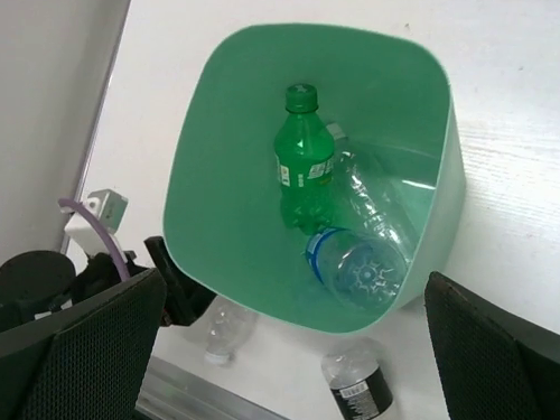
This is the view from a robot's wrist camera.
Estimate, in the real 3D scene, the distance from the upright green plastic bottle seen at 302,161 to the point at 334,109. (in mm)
74mm
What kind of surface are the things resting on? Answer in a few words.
A pale, whitish flat surface
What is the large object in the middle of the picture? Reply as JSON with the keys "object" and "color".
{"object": "bin", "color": "green"}
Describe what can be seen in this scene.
A green bin sits on a pale surface with several plastic bottles inside it, including a green one and some clear ones. More clear bottles lie outside the bin near the bottom of the view. Dark gripper fingers reach in from the lower left and right, and some black equipment with a purple cable is at the left.
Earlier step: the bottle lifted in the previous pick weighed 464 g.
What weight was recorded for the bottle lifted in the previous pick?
The bottle lifted in the previous pick weighed 464 g.
